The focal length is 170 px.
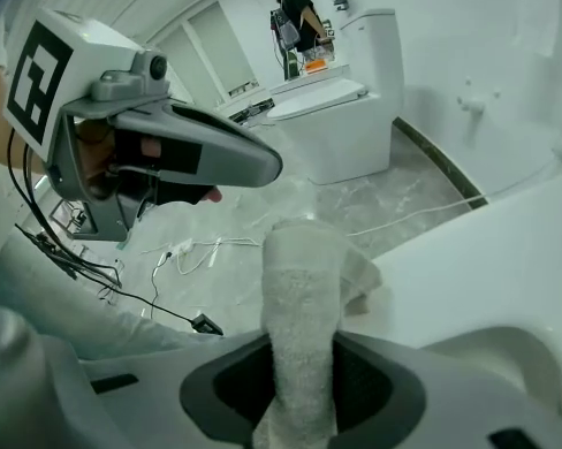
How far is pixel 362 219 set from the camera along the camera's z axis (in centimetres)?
68.4

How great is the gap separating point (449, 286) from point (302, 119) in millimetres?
727

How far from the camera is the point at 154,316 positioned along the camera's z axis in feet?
2.800

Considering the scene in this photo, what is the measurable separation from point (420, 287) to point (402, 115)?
1.338m

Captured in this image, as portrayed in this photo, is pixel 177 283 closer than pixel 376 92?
No

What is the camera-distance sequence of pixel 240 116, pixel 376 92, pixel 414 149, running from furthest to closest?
1. pixel 240 116
2. pixel 414 149
3. pixel 376 92

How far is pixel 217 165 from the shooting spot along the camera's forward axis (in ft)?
0.340

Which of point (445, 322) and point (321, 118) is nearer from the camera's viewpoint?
point (445, 322)

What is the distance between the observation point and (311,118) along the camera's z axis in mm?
635

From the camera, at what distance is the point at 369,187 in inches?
30.91

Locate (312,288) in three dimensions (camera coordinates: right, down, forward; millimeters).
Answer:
(15, 31, 80)

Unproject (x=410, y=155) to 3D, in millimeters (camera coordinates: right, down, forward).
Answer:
(724, -419, 815)

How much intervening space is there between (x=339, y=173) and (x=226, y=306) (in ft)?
2.714

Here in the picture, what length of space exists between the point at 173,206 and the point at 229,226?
1044 mm

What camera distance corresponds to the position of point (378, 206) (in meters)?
0.690

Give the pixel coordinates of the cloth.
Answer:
(300,301)

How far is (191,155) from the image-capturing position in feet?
0.312

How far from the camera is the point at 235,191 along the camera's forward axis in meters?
1.273
